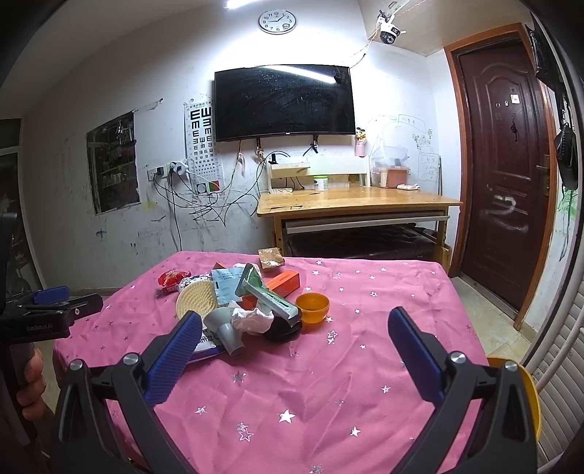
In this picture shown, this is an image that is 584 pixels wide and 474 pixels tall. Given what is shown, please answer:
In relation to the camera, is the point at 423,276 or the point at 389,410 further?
the point at 423,276

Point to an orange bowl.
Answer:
(311,308)

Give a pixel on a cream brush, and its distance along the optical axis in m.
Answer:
(195, 297), 0.258 m

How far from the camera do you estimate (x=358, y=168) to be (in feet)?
4.936

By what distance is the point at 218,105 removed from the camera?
4.021 feet

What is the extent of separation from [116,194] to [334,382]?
1.989 meters

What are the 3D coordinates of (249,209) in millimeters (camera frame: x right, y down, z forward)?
(-312, -278, 1557)

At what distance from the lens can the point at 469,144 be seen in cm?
120.0

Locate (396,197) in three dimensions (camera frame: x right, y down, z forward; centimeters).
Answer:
(56.8, -28.3, 111.5)

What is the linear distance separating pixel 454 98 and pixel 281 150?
1.525m

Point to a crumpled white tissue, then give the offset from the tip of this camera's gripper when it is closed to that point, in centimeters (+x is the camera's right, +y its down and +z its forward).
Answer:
(252, 317), offset (-4.0, 2.8, 7.2)

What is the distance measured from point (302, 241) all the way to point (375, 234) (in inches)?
17.99

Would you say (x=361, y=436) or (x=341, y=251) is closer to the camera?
(x=361, y=436)

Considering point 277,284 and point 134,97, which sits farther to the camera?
point 134,97

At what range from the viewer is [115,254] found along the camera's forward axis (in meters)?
1.539

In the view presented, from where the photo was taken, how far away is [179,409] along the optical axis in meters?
0.139

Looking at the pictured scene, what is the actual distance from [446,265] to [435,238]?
7.61 inches

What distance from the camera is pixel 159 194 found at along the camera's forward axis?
143.3 centimetres

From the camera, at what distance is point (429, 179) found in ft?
5.378

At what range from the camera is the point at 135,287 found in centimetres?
34.9
